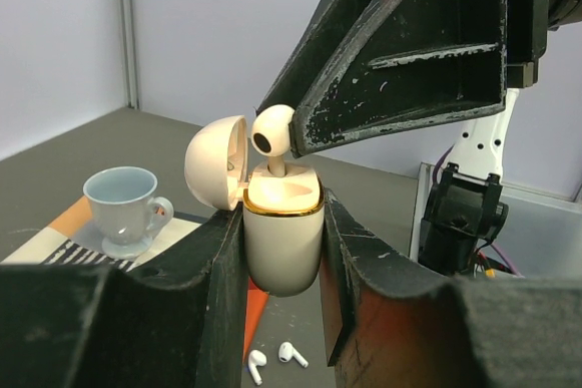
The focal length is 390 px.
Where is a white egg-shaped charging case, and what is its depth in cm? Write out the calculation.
Location: (281, 207)
Edge pixels: (212, 122), (316, 272)
Apparent size = √((316 − 212)² + (272 − 122)²) = 183 px
Actual size ≈ 5.1 cm
Depth = focal length × actual size / apparent size = 390 × 5.1 / 183 = 10.9 cm
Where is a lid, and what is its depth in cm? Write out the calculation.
Location: (217, 151)
Edge pixels: (215, 121), (215, 208)
Apparent size = 208 − 121 = 87 px
Actual size ≈ 2.4 cm
Depth = focal length × actual size / apparent size = 390 × 2.4 / 87 = 10.8 cm
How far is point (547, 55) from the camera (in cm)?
66.5
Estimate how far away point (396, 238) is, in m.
0.60
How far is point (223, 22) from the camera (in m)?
0.85
